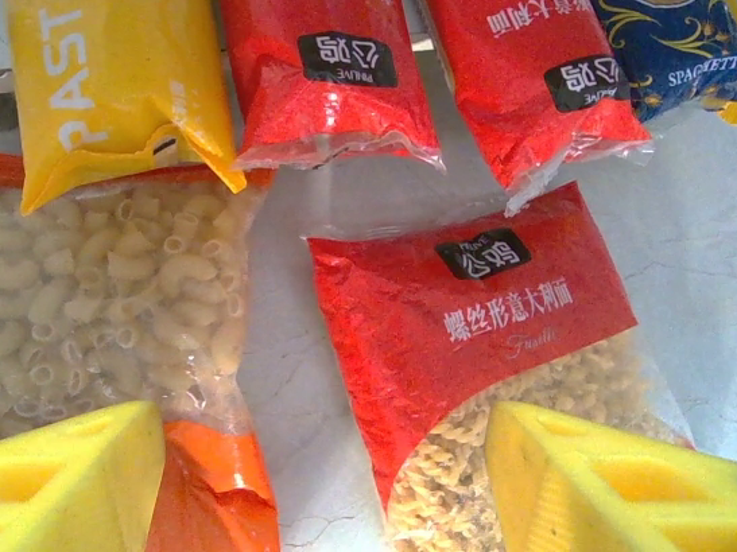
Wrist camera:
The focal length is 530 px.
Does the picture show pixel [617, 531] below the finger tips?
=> Yes.
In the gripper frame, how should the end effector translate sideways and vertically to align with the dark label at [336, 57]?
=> Right 0.5 centimeters / up 4.5 centimeters.
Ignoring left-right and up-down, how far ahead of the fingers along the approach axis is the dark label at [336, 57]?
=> 13.2 centimeters.
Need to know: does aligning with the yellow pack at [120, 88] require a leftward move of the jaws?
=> Yes.
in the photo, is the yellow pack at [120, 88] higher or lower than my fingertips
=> Higher.
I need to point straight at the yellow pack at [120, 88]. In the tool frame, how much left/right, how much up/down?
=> Left 6.7 centimeters / up 3.8 centimeters.
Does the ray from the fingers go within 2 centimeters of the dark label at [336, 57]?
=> No.
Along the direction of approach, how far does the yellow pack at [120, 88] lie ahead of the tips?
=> 10.9 centimeters.
